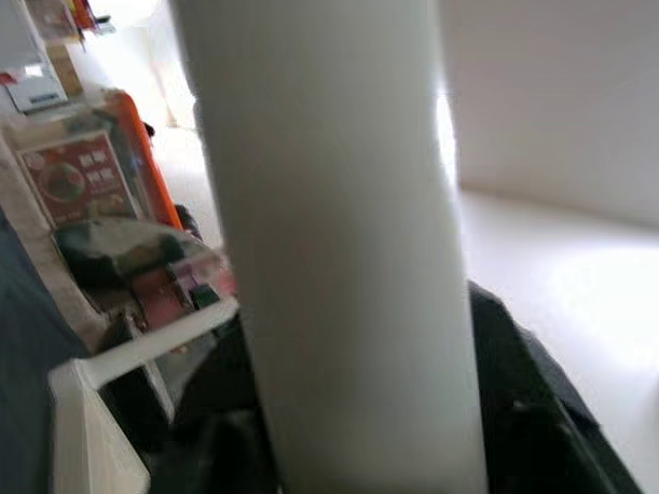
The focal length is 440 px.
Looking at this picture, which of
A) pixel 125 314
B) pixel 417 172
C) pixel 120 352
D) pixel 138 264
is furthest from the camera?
pixel 138 264

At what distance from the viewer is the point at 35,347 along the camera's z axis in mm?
524

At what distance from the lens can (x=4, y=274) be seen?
0.527 meters

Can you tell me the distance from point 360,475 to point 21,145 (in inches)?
43.67

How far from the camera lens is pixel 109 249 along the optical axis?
3.394 ft

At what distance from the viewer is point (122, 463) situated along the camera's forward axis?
0.598 m

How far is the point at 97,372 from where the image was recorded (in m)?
0.592

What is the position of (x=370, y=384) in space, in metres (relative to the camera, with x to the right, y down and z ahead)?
(0.005, 0.017, 0.054)

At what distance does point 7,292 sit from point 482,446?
600 mm

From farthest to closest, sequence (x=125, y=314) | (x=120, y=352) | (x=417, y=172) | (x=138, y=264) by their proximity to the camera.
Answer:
1. (x=138, y=264)
2. (x=125, y=314)
3. (x=120, y=352)
4. (x=417, y=172)

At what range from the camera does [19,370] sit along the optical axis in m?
0.445

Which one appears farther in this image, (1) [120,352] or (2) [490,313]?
(1) [120,352]

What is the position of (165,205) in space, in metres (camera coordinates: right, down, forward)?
(-0.408, -0.103, 1.093)

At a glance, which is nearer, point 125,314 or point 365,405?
point 365,405

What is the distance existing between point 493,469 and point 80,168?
1.101 meters

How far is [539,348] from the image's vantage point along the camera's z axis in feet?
0.224

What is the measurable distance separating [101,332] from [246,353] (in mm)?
1078

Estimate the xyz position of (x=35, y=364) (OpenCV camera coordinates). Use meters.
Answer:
(-0.338, 0.135, 0.499)

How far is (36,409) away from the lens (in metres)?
0.446

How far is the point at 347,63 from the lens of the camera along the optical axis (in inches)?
1.91

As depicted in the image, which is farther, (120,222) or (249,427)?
(120,222)

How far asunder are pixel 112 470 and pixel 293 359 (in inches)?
24.20

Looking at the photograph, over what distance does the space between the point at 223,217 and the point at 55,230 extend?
1.071 metres
